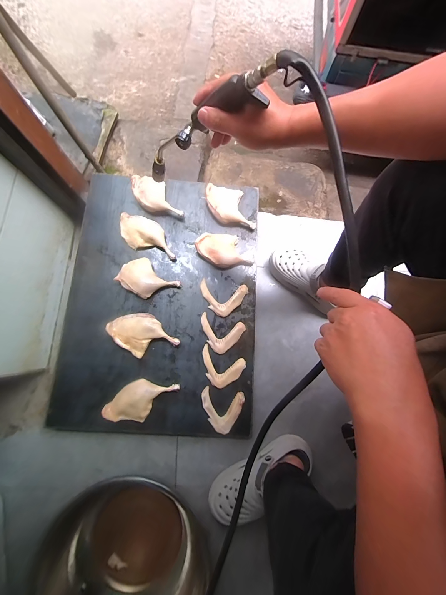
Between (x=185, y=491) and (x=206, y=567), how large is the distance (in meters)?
0.136

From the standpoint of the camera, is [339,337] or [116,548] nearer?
[339,337]

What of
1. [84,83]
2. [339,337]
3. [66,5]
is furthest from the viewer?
[66,5]

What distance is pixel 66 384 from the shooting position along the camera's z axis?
22.51 inches

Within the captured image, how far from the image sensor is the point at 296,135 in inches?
11.82

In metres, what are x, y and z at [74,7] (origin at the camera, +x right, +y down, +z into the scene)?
(-1.047, -2.041, 1.618)

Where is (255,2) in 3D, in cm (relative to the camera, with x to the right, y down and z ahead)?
(24.3, -221.1, 172.2)

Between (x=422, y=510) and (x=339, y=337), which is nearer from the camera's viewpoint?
(x=422, y=510)

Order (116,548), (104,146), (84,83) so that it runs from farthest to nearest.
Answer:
(84,83), (104,146), (116,548)

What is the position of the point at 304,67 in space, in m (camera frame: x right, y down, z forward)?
(0.078, -0.221, 0.221)

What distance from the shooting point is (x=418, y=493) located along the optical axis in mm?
153

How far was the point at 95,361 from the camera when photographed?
586mm

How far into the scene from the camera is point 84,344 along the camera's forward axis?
0.591 metres

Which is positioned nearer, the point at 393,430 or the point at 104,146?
the point at 393,430

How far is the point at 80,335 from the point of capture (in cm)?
59.4

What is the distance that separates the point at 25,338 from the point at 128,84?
1.722 m

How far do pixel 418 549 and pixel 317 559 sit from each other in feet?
0.616

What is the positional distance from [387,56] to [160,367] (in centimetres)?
135.3

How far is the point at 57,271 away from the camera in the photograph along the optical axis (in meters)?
0.645

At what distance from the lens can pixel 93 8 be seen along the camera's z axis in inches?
63.94

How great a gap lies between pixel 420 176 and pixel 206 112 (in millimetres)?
277

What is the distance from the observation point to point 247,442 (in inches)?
23.31

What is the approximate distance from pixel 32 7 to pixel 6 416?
8.459 ft
